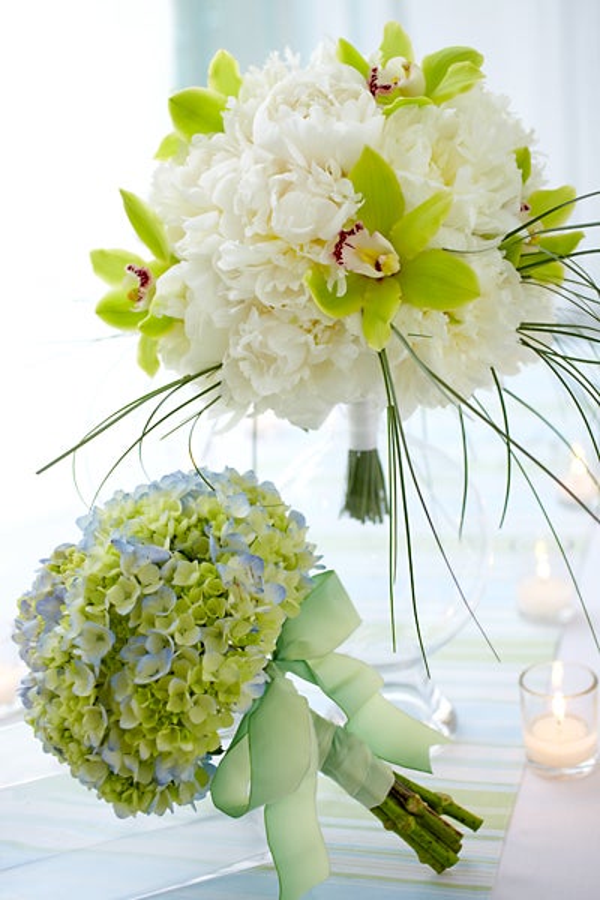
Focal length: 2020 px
What's the range from the camera to the bridal bouquet at x=218, y=672? Answer in a sentence.

It's about 112.1 centimetres away.

Looking at this photo, what's the depth of the glass vase? Tell me briefly.

Around 138.7 centimetres.

Let me know the depth of the green cymbidium orchid at x=392, y=255. Answer in a sentence.

It's about 114.3 centimetres away.

